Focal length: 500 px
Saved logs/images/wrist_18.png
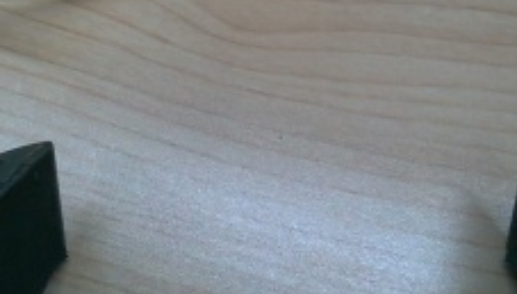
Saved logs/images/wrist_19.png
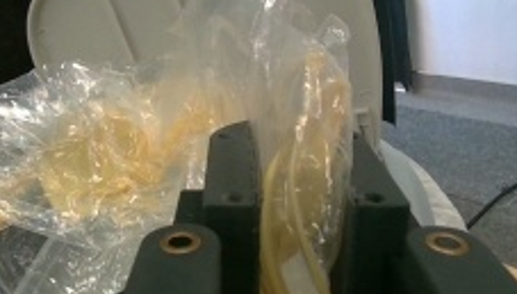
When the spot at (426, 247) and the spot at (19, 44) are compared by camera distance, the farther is the spot at (19, 44).
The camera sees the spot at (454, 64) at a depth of 1.75 m.
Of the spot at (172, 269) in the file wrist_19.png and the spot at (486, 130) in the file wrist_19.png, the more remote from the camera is the spot at (486, 130) in the file wrist_19.png.
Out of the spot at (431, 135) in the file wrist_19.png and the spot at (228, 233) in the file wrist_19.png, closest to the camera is the spot at (228, 233) in the file wrist_19.png.
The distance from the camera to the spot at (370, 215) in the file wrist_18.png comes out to 0.11 m.
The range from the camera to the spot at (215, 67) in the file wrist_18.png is 0.12 m.
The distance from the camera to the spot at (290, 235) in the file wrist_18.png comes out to 0.10 m.
